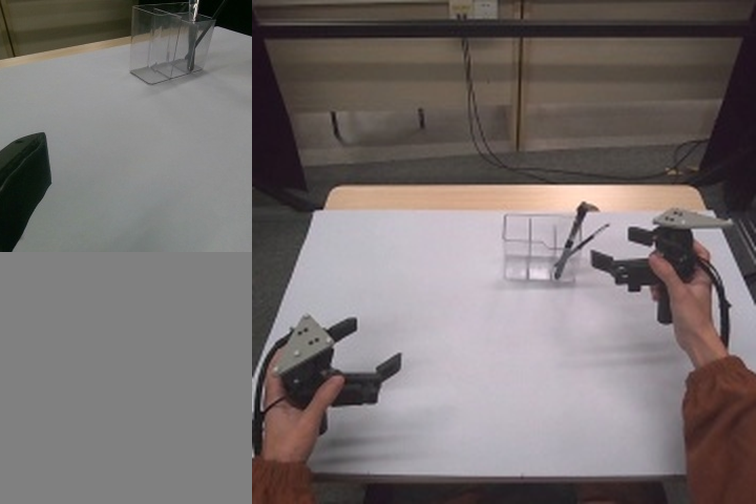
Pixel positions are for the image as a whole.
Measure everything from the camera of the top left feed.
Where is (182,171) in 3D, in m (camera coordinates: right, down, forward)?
(0.053, 0.043, 0.212)

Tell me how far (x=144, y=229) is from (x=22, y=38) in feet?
4.926

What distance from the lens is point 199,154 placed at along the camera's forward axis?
0.757 ft

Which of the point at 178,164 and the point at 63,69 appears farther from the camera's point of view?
the point at 63,69

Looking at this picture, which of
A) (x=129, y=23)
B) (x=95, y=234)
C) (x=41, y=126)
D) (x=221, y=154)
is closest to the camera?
(x=95, y=234)

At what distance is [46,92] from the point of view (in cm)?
31.5

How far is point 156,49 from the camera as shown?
314mm

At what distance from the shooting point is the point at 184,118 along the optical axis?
0.282m

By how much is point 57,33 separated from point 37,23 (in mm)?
136

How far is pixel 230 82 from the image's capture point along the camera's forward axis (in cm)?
36.8

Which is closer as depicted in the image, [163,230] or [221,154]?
[163,230]

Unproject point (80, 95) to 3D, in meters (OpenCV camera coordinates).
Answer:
(-0.063, -0.043, 0.315)

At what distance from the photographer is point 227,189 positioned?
7.75 inches

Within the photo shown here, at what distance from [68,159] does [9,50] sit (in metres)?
1.398

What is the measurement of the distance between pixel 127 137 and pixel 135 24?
178 mm

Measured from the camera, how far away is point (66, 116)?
0.273 meters

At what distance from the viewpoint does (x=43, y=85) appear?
332mm
